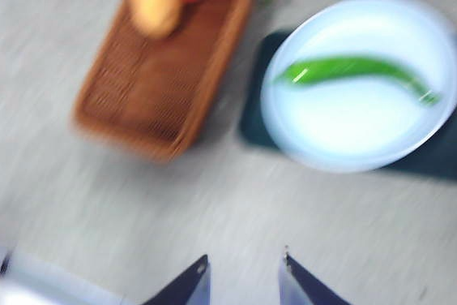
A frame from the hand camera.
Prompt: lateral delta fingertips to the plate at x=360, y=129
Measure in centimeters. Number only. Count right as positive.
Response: +12.5

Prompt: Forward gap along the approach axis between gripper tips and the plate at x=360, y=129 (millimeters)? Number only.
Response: 293

